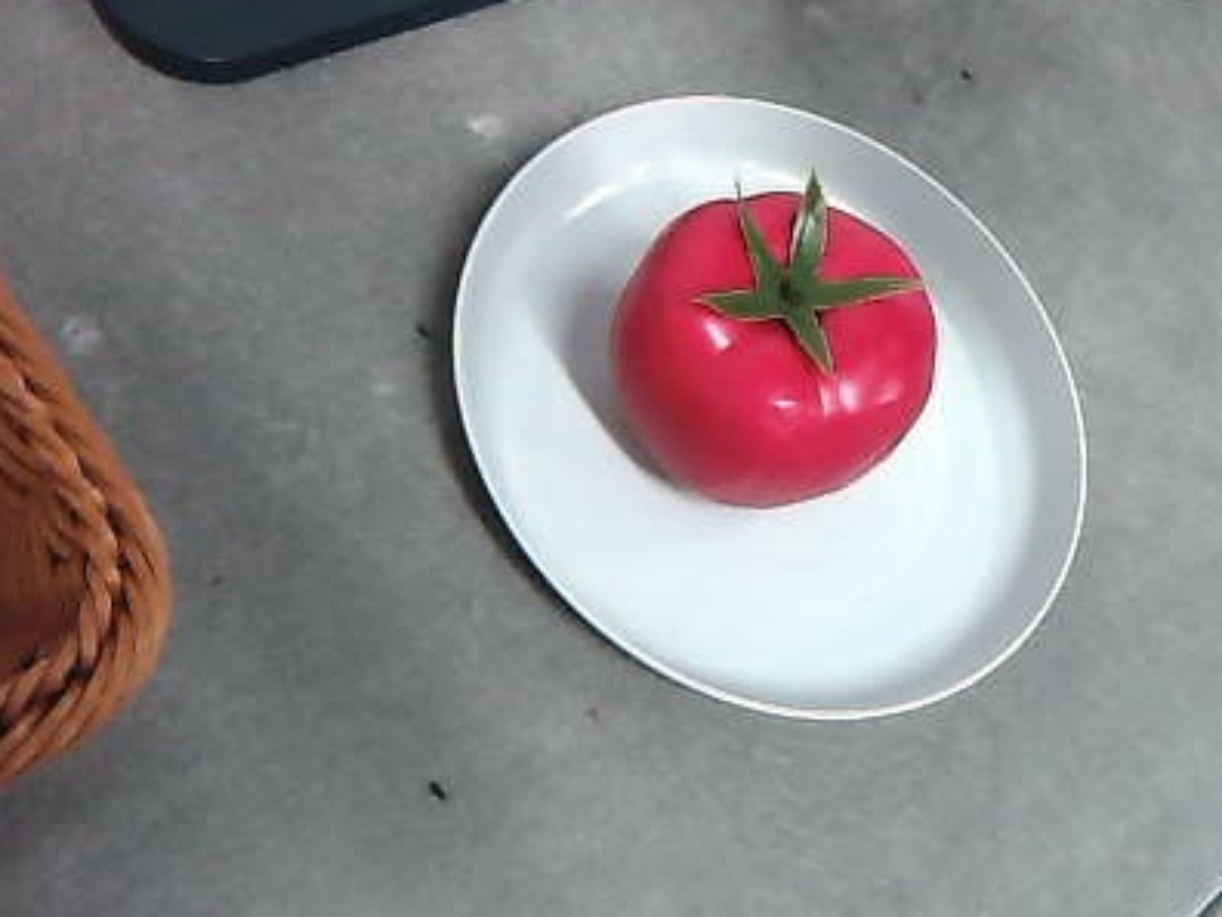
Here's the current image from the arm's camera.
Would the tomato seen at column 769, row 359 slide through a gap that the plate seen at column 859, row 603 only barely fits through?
yes
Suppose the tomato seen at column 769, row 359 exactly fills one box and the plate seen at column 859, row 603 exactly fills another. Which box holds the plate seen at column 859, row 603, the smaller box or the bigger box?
the bigger box
